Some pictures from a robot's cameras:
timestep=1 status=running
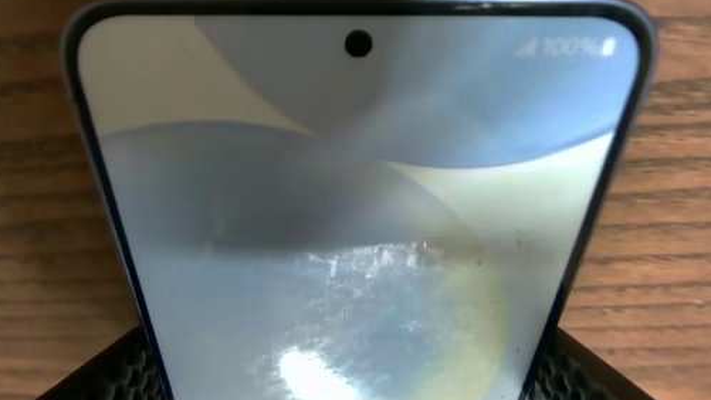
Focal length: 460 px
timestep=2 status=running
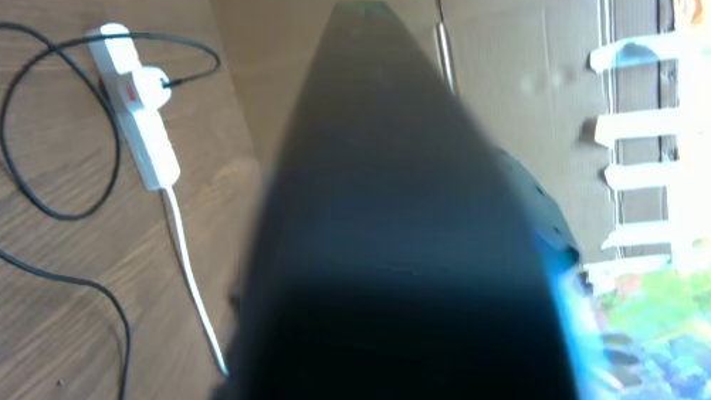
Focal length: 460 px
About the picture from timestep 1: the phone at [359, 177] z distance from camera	6.7 centimetres
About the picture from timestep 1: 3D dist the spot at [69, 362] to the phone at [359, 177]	8.1 centimetres
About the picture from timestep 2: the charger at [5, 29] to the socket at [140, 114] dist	16.9 centimetres
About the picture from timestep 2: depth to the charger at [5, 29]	40.4 centimetres
